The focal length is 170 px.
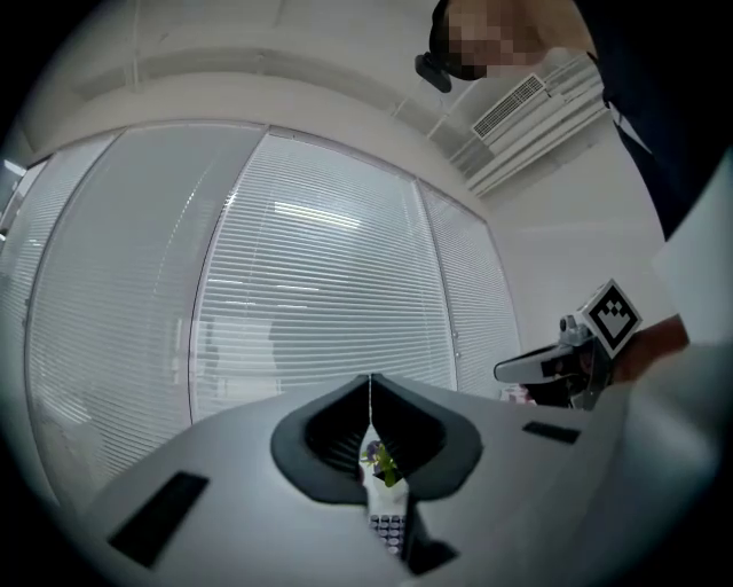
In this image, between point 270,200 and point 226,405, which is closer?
point 226,405

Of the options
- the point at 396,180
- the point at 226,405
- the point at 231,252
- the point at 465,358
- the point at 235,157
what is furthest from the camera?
the point at 396,180

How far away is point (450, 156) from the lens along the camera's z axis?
1.72m

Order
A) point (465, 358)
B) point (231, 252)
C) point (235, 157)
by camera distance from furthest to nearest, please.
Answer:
point (465, 358) > point (235, 157) > point (231, 252)

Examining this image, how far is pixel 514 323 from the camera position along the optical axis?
1.29 m

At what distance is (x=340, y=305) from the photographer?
0.60m

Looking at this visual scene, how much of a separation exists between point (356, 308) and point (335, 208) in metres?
0.46

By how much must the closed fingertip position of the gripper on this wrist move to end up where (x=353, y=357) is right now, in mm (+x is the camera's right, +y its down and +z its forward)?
(-54, 160, 454)

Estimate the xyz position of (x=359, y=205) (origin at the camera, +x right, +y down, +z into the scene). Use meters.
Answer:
(-0.039, -0.429, 0.784)

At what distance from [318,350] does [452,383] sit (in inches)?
26.36

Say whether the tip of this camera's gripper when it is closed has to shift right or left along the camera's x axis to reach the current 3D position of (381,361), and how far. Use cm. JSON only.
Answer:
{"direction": "right", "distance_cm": 4.7}

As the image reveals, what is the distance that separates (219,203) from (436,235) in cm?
111.7

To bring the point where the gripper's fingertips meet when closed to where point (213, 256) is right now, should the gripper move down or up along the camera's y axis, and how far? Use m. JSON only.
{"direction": "up", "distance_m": 0.173}

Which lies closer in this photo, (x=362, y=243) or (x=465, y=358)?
(x=362, y=243)

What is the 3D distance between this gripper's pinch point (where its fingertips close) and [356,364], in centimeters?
49.1

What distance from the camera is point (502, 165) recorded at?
1302mm

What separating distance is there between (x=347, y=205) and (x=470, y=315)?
0.92 m

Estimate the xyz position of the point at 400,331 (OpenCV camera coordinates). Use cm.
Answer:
(13.5, 15.4, 68.7)

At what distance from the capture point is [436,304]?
0.84 m

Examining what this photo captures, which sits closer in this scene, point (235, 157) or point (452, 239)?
point (235, 157)

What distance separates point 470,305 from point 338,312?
0.83 m

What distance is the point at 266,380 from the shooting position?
42.1cm

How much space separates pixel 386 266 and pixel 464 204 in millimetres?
1256

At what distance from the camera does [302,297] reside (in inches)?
21.40

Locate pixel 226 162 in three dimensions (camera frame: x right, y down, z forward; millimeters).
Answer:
(-612, -574, 513)

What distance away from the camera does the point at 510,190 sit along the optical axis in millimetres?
1488

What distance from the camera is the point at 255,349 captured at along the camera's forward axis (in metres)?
0.43
